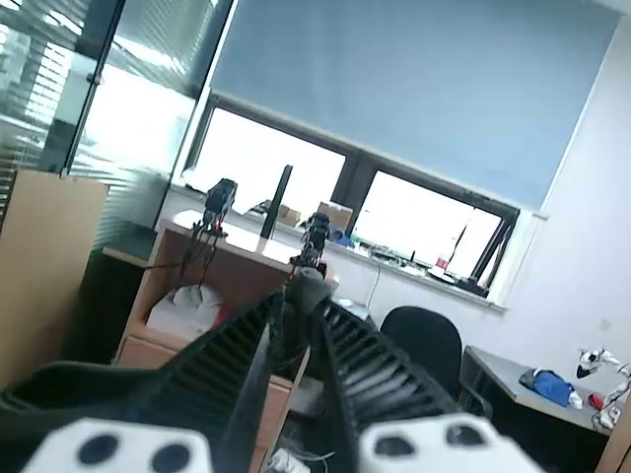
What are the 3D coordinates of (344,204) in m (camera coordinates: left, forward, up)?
(-0.119, 2.648, 0.194)

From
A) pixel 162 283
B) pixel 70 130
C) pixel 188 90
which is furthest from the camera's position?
pixel 188 90

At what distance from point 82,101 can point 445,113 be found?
174.4 cm

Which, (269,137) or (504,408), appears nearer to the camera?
(504,408)

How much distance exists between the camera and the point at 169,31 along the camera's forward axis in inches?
73.92

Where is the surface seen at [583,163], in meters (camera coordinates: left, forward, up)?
(-1.430, 2.470, 0.408)

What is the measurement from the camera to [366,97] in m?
2.427

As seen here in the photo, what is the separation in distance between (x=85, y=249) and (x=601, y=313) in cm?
270.1

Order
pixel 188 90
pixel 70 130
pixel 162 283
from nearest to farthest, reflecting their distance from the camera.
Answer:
pixel 70 130 → pixel 162 283 → pixel 188 90

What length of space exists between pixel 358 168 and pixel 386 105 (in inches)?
15.48

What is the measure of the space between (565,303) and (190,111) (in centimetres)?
235.8

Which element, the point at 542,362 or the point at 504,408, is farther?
the point at 542,362

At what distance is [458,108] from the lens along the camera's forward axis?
241.2 cm

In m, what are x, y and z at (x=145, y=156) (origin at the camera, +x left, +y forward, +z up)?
(0.837, 2.085, 0.377)

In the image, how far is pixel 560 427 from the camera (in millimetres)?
2108

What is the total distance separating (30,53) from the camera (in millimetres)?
1226

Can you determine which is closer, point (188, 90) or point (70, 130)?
point (70, 130)

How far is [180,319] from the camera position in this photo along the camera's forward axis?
174.0 cm

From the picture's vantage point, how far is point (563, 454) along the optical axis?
2.124 m

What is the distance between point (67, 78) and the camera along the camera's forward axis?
140.5 centimetres

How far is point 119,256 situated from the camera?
197.9 cm

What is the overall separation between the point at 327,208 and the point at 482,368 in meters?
1.198

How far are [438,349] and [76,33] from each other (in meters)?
2.016
